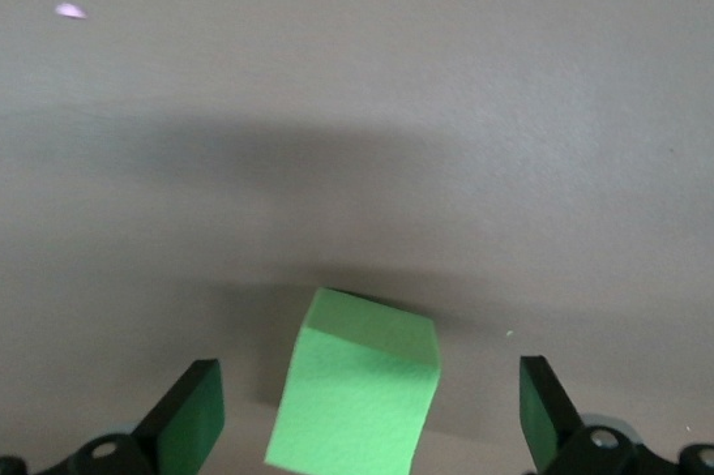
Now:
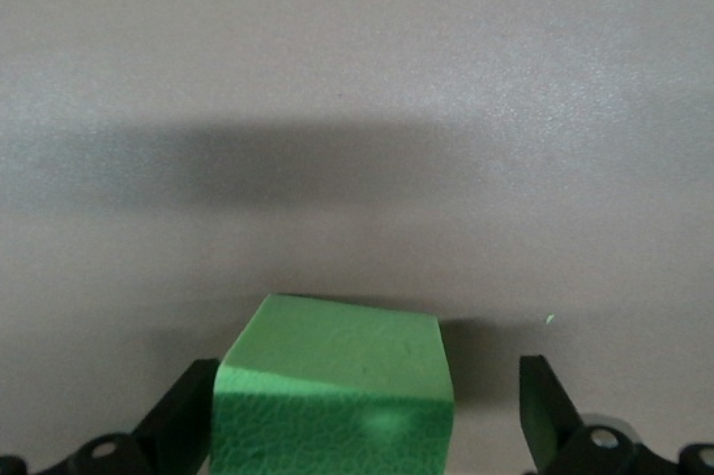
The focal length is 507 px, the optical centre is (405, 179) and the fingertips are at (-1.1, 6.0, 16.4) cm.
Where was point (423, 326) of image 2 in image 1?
[423, 324]
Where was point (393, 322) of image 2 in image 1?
[403, 318]
